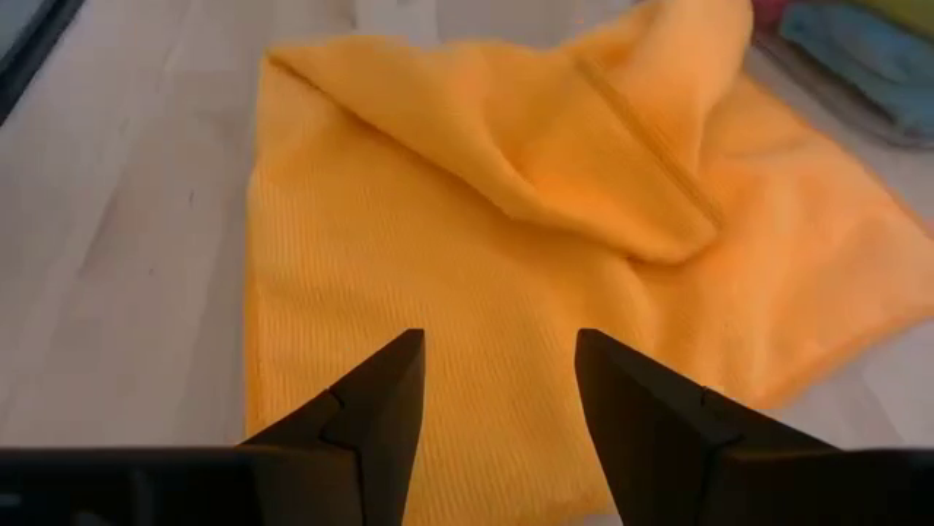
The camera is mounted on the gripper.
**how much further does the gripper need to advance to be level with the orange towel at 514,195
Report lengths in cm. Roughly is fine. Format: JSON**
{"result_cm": 8}

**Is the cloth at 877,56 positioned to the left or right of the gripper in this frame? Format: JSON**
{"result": "right"}

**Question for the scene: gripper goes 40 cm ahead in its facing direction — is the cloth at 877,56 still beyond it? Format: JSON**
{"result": false}

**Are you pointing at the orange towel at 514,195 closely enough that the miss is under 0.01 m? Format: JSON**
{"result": false}

